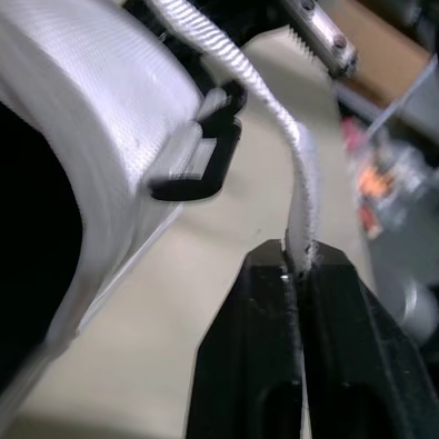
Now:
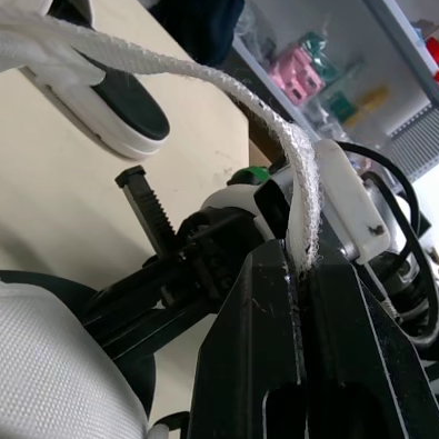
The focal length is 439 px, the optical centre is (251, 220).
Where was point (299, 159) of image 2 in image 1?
moved
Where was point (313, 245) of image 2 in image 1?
on the gripper
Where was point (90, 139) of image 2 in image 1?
out of view
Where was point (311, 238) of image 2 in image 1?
moved
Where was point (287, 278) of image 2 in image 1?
on the gripper
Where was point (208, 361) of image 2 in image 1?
on the gripper
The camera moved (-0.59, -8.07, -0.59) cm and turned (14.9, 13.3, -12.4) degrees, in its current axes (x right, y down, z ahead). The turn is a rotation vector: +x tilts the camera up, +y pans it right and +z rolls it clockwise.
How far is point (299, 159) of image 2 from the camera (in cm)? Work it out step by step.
In image 1: it moved, so can't triangulate
Estimated depth ~ 8.7 cm
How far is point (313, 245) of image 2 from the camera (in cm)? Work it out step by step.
In image 1: it moves with the camera, so can't triangulate
Estimated depth ~ 8.2 cm
